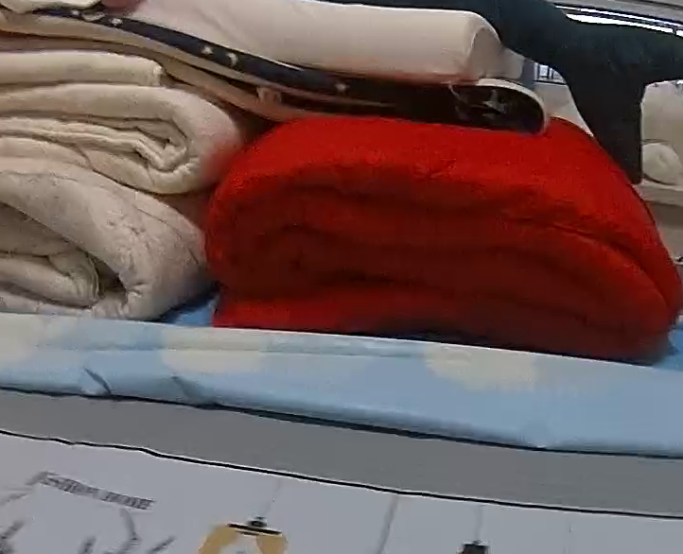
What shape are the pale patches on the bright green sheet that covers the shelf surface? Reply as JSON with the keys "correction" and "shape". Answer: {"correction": "The sheet is light blue, not bright green.", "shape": "rounded"}
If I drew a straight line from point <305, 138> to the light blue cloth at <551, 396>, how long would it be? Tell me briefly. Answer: Going straight from point <305, 138> to the light blue cloth at <551, 396> covers 41.7 cm.
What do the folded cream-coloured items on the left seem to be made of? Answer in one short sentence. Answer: They seem to be made of soft, thick fabric.
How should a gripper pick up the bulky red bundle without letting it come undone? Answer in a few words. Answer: Support it from below, keeping the folds together.
